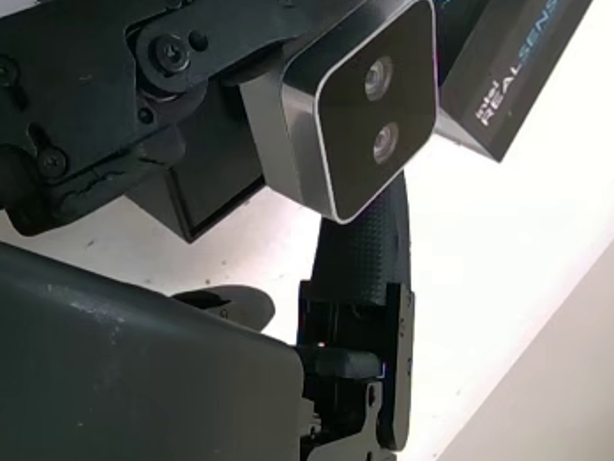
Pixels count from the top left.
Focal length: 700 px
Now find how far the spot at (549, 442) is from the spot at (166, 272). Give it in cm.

94

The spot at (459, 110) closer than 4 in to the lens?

No.

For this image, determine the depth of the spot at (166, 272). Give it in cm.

24

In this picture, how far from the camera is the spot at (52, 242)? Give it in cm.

20

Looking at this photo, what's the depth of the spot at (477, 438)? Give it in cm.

106

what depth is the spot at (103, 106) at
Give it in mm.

90

